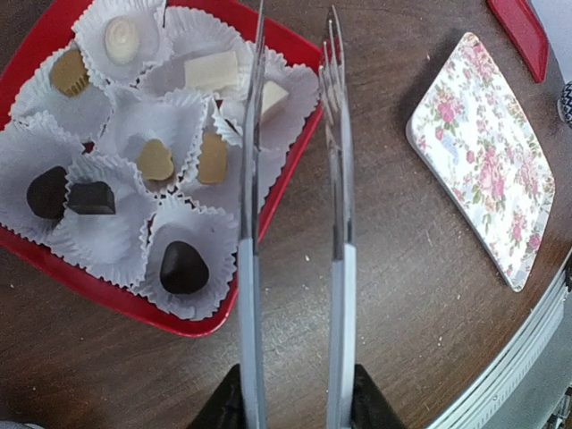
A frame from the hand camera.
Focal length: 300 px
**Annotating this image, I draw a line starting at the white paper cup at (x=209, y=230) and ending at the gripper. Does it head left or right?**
right

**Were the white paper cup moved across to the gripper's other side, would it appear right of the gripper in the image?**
yes

